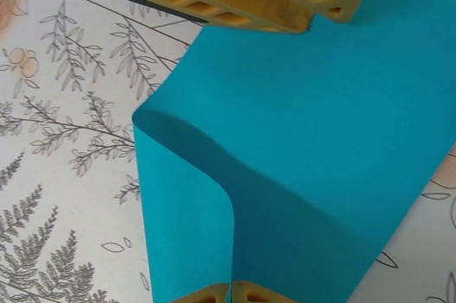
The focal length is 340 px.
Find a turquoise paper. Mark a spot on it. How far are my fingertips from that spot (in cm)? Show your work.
Where the fingertips would meet: pixel (231, 300), depth ≈ 9.4 cm
Turquoise paper: pixel (321, 129), depth ≈ 11.1 cm
Forward = object depth - fingertip depth = 11.1 - 9.4 = 1.7 cm
Right of the fingertips ≈ 2.9 cm
Down from the fingertips ≈ -5.0 cm
Distance = sqrt(forward^2 + right^2 + down^2) = sqrt(1.7^2 + 2.9^2 + (-5.0)^2) = 6.0 cm
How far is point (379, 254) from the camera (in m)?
0.10
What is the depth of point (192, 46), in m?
0.13
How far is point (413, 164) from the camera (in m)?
0.10
